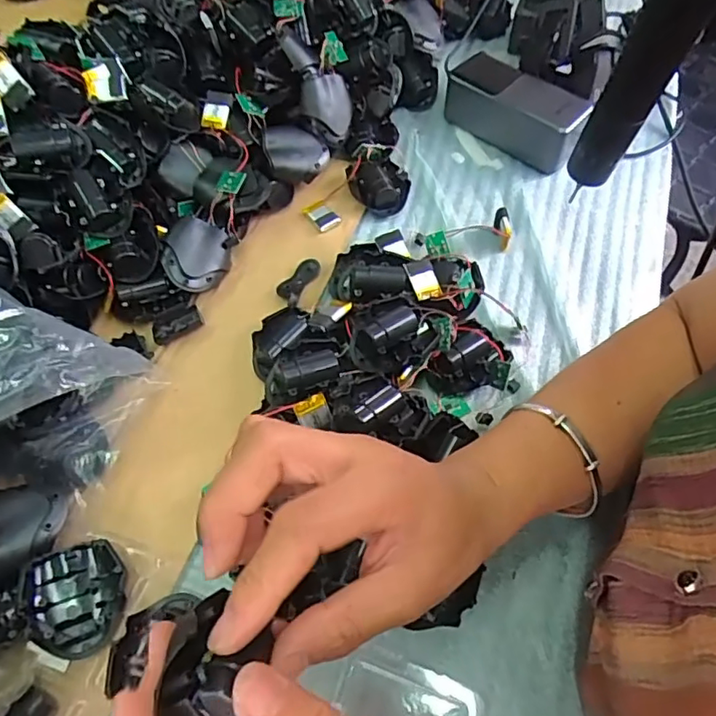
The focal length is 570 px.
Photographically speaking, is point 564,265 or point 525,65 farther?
point 525,65

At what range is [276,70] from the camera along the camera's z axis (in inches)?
19.90

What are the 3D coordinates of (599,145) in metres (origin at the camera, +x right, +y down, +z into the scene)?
(0.172, -0.151, 0.398)

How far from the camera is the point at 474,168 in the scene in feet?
1.73

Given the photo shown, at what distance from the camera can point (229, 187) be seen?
45.8 centimetres

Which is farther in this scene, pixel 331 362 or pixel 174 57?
pixel 174 57

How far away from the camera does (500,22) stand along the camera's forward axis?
61.1 cm

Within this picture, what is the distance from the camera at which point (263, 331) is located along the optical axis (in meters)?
0.42

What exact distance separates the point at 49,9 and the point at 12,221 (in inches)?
18.96

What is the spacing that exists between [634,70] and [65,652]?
1.557 feet

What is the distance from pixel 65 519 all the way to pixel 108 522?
2.6 centimetres

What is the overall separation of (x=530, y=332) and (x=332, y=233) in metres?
0.18

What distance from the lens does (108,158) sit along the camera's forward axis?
43.5cm

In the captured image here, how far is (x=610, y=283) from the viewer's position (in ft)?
1.49

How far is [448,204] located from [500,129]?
0.10 meters

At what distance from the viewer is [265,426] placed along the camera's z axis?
0.22 metres

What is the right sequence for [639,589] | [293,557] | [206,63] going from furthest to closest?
[206,63] > [639,589] > [293,557]

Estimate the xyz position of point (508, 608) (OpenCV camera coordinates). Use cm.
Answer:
(9.0, 14.9, 33.8)

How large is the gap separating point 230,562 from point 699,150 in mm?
1090

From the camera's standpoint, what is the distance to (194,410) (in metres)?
0.41

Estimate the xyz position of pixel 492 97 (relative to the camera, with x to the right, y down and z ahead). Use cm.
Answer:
(12.2, -23.5, 50.7)

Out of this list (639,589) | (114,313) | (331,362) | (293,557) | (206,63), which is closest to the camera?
(293,557)

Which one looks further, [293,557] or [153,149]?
[153,149]
